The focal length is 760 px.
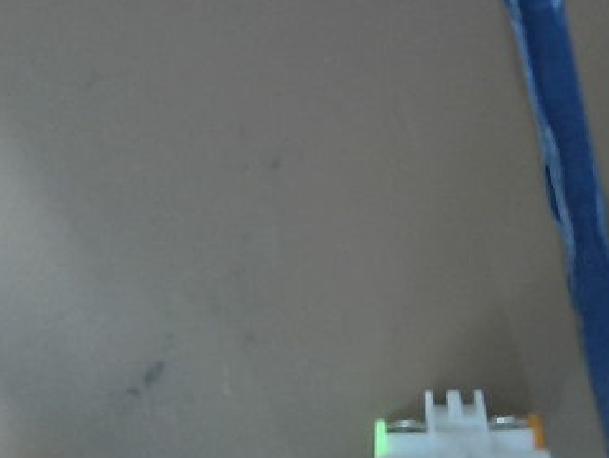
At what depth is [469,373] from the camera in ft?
0.476

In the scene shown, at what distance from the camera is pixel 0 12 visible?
123mm

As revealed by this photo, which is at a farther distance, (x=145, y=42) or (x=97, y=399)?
(x=97, y=399)

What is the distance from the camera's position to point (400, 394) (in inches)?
5.76

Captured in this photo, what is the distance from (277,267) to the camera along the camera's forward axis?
137 millimetres

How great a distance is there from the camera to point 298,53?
0.412ft

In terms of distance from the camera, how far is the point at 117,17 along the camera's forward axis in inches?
4.87

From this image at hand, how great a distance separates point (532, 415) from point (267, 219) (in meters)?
0.066

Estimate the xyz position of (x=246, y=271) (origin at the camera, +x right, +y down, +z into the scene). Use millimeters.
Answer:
(-10, 8, 138)

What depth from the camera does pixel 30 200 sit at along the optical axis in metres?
0.133

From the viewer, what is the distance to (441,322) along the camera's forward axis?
14.1 cm

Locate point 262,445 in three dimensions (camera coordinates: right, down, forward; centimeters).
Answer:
(-0.8, 4.2, 14.9)

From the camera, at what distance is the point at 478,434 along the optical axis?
13.2 centimetres

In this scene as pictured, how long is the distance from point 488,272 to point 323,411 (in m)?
0.042

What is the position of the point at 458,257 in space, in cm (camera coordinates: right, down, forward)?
(2.8, 0.5, 13.7)

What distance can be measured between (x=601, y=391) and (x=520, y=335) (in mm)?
22

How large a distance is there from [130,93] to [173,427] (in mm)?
63

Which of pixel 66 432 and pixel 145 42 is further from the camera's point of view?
pixel 66 432

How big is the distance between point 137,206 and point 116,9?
32 mm

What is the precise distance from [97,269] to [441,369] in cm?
6.6
